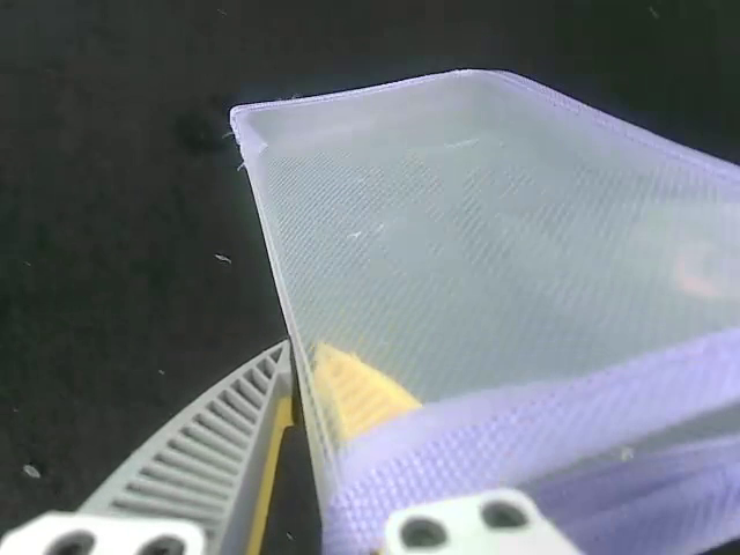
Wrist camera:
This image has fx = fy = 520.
Relative to pixel column 219, row 406, the pouch near column 486, row 231 is further back by 131 mm.
The depth of pixel column 139, row 289 is 244 mm.
The z-distance from the camera to pixel column 251, row 348 is 251 mm.
